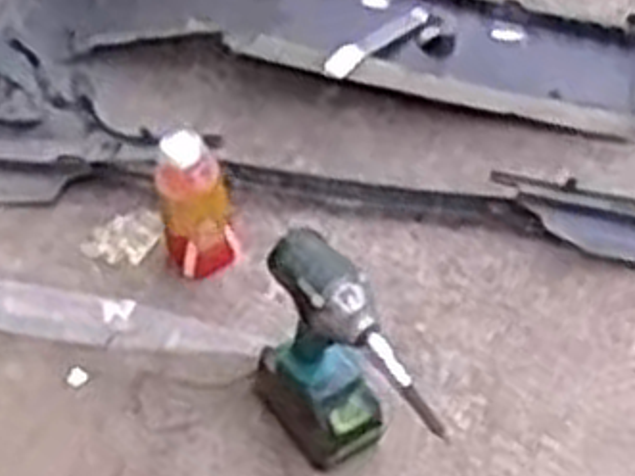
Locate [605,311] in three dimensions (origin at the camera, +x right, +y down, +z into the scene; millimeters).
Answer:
(323, 83, 1667)

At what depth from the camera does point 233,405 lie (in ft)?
5.30

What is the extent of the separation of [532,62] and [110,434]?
2.278 feet

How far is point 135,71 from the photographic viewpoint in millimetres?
1927

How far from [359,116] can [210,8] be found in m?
0.23

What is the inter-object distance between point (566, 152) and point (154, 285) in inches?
20.44

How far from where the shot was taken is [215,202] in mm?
1636

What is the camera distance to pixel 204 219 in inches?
64.68

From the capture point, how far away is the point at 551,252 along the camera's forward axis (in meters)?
1.71

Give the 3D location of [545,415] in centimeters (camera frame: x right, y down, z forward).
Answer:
(24.5, 19.0, 159.7)

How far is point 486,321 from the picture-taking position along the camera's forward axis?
166.8 cm

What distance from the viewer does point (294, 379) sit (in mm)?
1541

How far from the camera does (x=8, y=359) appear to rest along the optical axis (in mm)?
1650

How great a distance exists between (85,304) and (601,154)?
64.0 cm

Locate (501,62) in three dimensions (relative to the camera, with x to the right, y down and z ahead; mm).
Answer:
(230, -219, 1857)

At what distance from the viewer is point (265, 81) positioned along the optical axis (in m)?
1.87
